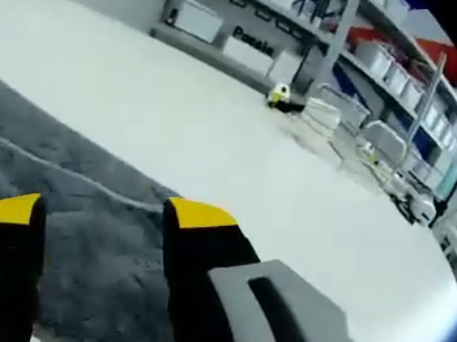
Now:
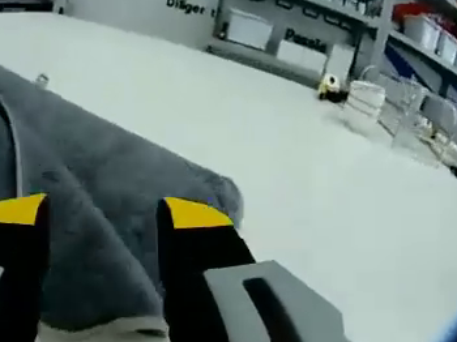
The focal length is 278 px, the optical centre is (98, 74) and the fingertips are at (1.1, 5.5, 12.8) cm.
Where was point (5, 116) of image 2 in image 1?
out of view
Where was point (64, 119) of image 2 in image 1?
[7, 112]
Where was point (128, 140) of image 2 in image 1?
[80, 145]
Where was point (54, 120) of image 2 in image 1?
out of view
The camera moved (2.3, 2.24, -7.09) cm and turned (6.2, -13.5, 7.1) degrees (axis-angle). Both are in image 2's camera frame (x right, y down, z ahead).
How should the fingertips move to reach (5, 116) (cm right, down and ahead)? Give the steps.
Match in image 1: out of view, so can't triangulate
Estimated depth ≈ 28.2 cm
Right of the camera ≈ -9.9 cm
Down from the camera ≈ 4.5 cm
Offset = (right, down, depth) - fingertips = (-9.9, 4.5, 28.2) - (1.1, 5.5, 12.8) = (-11.0, -1.0, 15.4) cm
Would the fingertips close on that exact spot? no
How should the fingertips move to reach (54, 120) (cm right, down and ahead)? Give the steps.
Match in image 1: out of view, so can't triangulate
Estimated depth ≈ 34.9 cm
Right of the camera ≈ -5.7 cm
Down from the camera ≈ 5.9 cm
Offset = (right, down, depth) - fingertips = (-5.7, 5.9, 34.9) - (1.1, 5.5, 12.8) = (-6.8, 0.4, 22.1) cm
Would the fingertips close on that exact spot? no
